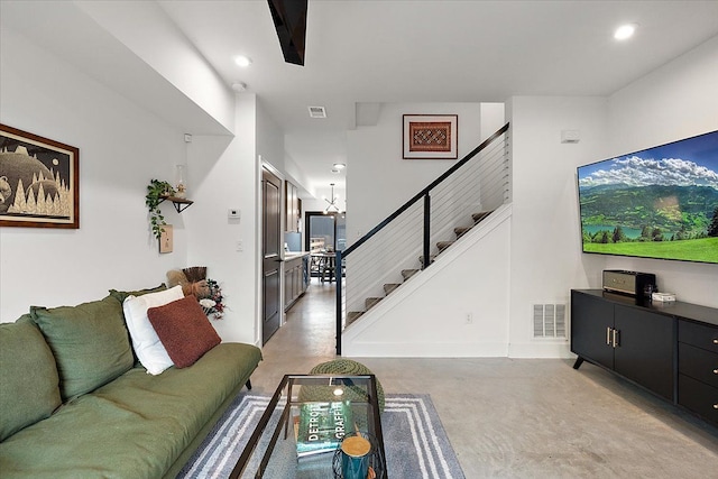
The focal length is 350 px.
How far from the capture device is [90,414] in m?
1.57

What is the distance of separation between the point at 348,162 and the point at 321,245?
5.72 meters

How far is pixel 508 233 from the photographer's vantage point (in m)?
3.67

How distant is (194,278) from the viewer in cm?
344

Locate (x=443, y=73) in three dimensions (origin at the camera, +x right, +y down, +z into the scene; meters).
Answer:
(0.77, -1.51, 3.13)

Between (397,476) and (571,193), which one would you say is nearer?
(397,476)

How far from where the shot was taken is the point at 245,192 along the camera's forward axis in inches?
139

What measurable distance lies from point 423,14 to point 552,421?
2.91m

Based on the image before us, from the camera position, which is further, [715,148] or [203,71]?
[203,71]

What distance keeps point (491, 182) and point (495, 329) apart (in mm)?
2251

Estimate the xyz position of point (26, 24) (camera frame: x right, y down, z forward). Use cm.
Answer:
(-169, -109, 175)

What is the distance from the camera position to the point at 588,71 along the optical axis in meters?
3.09

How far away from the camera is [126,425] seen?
1.50m

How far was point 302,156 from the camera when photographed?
6422mm

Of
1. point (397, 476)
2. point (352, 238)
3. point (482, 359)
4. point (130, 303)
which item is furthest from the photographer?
point (352, 238)

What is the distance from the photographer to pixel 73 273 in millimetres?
2182

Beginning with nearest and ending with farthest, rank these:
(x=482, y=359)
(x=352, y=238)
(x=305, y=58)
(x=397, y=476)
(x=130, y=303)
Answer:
(x=397, y=476) → (x=130, y=303) → (x=305, y=58) → (x=482, y=359) → (x=352, y=238)

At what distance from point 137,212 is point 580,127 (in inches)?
170

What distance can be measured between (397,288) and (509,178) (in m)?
1.69

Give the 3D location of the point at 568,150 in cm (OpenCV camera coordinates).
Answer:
(221, -93, 364)

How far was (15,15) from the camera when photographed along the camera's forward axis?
1.68m

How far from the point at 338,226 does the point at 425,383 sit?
7661 mm

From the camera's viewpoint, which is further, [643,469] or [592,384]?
[592,384]
